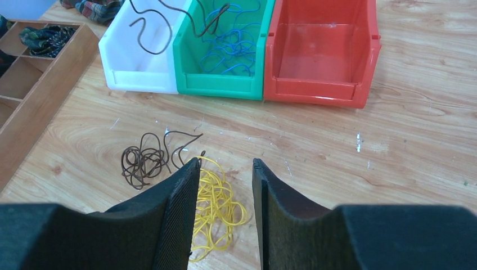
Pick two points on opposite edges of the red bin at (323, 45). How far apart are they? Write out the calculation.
Physical span ≈ 11.9 cm
Opposite edges: (266, 45), (377, 55)
Span in pixels = √((377 - 266)² + (55 - 45)²) = 111 px
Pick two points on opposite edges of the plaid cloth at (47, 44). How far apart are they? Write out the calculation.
Physical span ≈ 5.5 cm
Opposite edges: (47, 26), (47, 57)
Span in pixels = 57 - 26 = 31 px
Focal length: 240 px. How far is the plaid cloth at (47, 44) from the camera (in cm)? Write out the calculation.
Depth = focal length × physical span / span in pixels = 240 × 5.5 / 31 = 42.6 cm
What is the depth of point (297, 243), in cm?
5.1
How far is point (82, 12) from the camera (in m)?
0.499
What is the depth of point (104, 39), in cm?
34.6
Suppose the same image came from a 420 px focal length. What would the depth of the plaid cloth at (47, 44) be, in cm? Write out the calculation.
Depth = focal length × physical span / span in pixels = 420 × 5.5 / 31 = 74.5 cm
